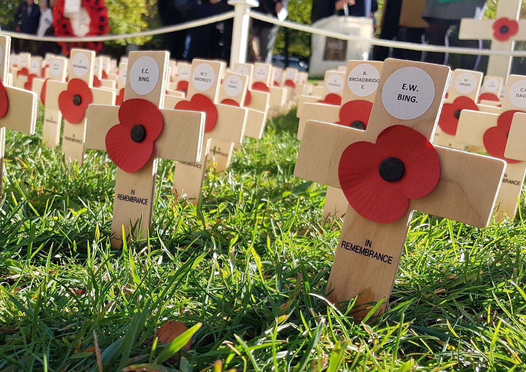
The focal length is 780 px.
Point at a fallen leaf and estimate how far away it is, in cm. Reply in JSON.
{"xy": [172, 332], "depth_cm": 35.7}
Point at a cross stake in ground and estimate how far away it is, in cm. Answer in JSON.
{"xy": [393, 178], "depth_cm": 38.2}
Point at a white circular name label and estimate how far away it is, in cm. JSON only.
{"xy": [408, 93], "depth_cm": 38.1}
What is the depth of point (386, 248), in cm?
38.9
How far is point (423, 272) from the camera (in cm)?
43.5
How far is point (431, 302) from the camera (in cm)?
41.4
